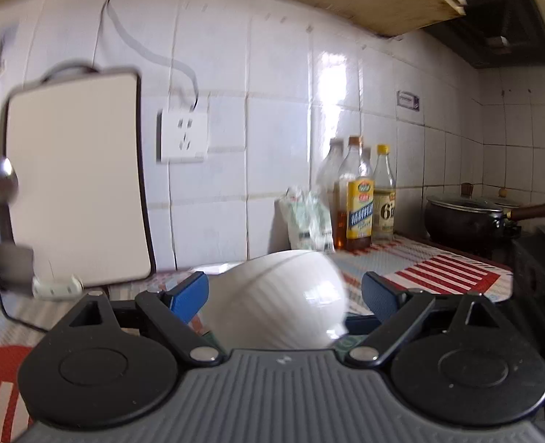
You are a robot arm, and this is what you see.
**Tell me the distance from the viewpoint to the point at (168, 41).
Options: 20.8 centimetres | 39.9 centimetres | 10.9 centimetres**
39.9 centimetres

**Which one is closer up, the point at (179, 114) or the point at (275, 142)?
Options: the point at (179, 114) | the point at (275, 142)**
the point at (179, 114)

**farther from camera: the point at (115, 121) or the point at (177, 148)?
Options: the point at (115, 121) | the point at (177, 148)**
the point at (177, 148)

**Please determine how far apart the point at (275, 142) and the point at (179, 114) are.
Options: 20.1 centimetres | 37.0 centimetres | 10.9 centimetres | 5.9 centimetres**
20.1 centimetres

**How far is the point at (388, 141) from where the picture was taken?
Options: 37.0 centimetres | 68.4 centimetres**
68.4 centimetres

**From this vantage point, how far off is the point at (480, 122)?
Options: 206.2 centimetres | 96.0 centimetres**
96.0 centimetres

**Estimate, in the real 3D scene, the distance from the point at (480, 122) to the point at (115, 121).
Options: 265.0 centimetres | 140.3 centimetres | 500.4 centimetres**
140.3 centimetres

